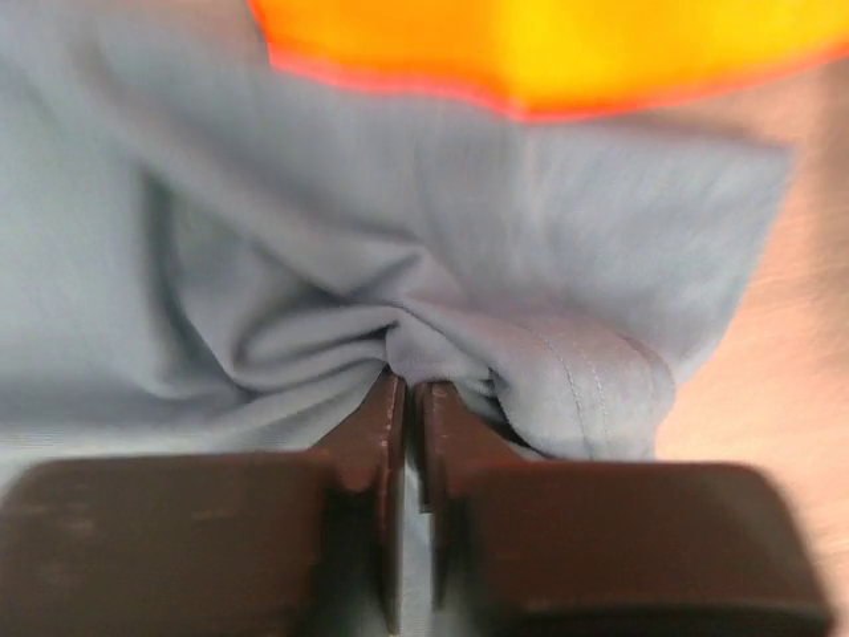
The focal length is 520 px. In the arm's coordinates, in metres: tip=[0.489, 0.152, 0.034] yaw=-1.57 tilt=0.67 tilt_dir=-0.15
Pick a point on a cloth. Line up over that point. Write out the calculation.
Cloth: at (236, 238)
Spot straight below the gripper: (416, 380)
Offset right in the picture ≈ -0.048 m
Offset up in the picture ≈ 0.040 m
Picture right, in the arm's axes = (cos(yaw), sin(yaw)) = (cos(-1.57), sin(-1.57)) = (0.001, -1.000)
Picture up, in the arm's axes = (-sin(yaw), cos(yaw)) = (1.000, 0.001)
Move = offset right * picture right + offset up * picture up = -0.048 * (0.001, -1.000) + 0.040 * (1.000, 0.001) = (0.040, 0.048) m
Target = tip + move = (0.489, 0.152) + (0.040, 0.048) = (0.529, 0.200) m
Length of the move = sqrt(0.040^2 + 0.048^2) = 0.062 m
Lined up already (within 0.02 m)? 0.062 >= 0.02, so no
